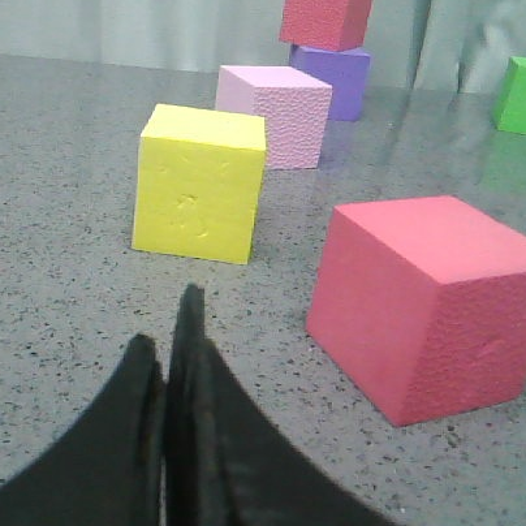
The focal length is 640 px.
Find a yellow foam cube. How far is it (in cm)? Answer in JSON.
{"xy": [201, 156], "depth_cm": 30.2}
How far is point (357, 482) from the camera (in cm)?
20.2
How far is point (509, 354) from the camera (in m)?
0.232
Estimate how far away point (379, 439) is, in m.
0.220
